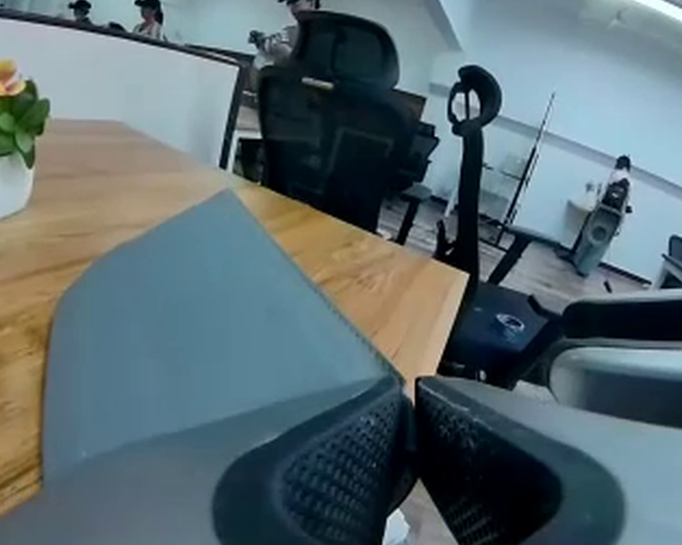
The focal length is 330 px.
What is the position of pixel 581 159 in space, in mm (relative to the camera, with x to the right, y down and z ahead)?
(2989, -1365, 3261)

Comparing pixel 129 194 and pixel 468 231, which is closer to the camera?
pixel 129 194

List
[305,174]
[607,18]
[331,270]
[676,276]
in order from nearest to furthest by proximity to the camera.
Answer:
[331,270], [305,174], [676,276], [607,18]

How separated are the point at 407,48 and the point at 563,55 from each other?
207.2 centimetres

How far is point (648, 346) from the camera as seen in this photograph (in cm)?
8.3

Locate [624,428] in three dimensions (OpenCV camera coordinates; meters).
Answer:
(0.062, 0.039, 0.056)

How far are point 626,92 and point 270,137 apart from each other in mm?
4468

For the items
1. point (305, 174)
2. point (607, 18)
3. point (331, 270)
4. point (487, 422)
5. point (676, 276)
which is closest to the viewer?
point (487, 422)

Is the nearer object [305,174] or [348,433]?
[348,433]

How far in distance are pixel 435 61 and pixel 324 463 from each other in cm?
464.0

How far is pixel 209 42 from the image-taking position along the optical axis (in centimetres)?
448.9

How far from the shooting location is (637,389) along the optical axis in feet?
0.245

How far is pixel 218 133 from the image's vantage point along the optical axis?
1.163 m

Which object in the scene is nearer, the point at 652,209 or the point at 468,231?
the point at 468,231

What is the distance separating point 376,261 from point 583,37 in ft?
15.272

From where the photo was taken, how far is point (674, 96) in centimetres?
242.6

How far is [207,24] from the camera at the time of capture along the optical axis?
4.409 meters

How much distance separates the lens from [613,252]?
3.400m

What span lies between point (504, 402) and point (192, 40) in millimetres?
6481

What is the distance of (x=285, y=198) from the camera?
59.6cm

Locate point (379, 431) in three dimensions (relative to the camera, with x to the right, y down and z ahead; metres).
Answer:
(0.010, 0.047, 0.094)

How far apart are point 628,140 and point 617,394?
4.757 meters

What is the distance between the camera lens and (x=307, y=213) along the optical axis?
0.554m
